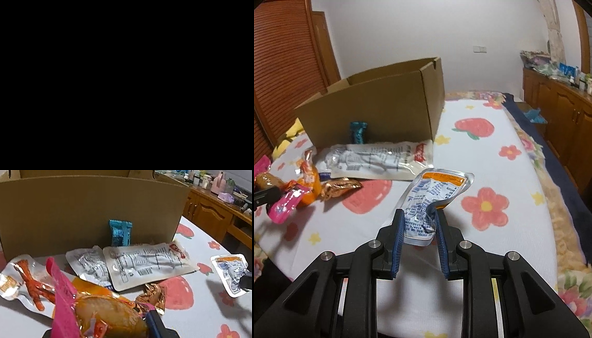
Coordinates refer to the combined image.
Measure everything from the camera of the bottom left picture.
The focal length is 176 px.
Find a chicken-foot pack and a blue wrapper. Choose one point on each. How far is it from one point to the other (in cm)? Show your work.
Chicken-foot pack: at (25, 282), depth ~ 19.0 cm
Blue wrapper: at (120, 232), depth ~ 25.2 cm
Difference across the image ~ 13.4 cm
Depth difference = 25.2 - 19.0 = 6.2 cm
Distance = sqrt(difference across the image**2 + depth difference**2) = sqrt(13.4**2 + 6.2**2) = 14.8 cm
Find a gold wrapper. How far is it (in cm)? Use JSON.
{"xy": [154, 293], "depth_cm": 21.3}
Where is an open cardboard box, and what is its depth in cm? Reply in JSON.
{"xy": [85, 207], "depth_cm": 22.4}
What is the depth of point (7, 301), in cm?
18.3
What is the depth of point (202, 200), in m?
1.260
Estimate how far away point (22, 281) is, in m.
0.192
